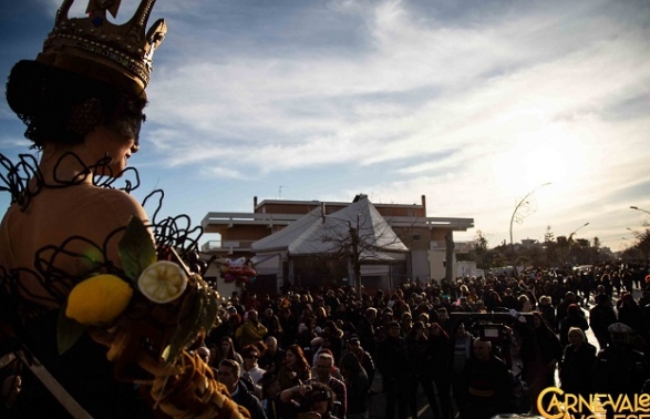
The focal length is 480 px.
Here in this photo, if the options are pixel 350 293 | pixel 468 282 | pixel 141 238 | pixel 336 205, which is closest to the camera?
pixel 141 238

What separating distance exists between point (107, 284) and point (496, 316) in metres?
7.51

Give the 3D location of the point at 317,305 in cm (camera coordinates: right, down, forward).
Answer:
(-24, 299, 1507)

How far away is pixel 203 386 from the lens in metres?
1.51

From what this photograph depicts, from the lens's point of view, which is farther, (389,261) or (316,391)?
(389,261)

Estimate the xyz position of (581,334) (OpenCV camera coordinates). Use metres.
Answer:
(4.06, 1.97, 7.65)

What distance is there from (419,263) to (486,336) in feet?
81.0

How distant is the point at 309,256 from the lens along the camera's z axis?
23218 mm

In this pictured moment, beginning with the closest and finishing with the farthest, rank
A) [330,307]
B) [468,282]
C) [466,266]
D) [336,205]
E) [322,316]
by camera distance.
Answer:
[322,316] → [330,307] → [468,282] → [466,266] → [336,205]

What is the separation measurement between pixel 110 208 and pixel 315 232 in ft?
71.7

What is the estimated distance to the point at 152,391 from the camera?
1.41m

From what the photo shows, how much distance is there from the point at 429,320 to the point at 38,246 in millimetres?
11028

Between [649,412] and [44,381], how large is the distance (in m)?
5.85

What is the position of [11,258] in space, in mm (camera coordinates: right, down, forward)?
(-1113, 175, 1710)

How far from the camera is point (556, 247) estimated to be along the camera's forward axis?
64.5 metres

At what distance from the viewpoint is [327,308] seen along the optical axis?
1475 cm

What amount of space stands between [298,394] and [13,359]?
3.65 m

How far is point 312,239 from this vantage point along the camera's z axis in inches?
901

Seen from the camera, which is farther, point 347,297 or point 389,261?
point 389,261

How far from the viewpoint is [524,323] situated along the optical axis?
8352 mm

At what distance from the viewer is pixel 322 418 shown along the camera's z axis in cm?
489

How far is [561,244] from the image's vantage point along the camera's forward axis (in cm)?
6731
